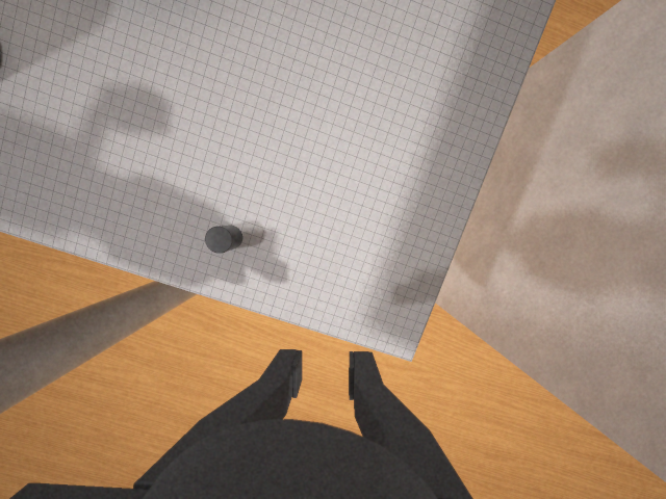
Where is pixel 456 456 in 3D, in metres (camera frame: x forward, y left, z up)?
(1.287, -0.593, -0.998)

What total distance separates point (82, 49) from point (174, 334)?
121.9 cm

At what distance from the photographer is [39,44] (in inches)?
7.63

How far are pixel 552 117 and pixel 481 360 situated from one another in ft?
3.653

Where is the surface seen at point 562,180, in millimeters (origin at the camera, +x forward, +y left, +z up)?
(388, -332, 100)

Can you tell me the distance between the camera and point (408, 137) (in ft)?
0.687

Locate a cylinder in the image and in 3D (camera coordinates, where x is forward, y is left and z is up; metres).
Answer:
(223, 238), at (0.190, 0.078, 0.008)

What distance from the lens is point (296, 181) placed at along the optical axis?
0.211 metres

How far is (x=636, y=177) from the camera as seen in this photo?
0.293 metres

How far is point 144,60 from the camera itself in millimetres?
197

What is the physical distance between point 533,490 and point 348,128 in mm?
1961

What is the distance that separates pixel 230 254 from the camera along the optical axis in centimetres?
21.6

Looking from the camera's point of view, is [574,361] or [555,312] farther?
[555,312]

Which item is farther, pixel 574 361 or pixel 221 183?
pixel 574 361

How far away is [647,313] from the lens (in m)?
0.245

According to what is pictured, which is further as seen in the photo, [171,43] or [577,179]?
[577,179]

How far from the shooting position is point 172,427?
1.226 m

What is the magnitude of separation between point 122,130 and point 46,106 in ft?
0.184
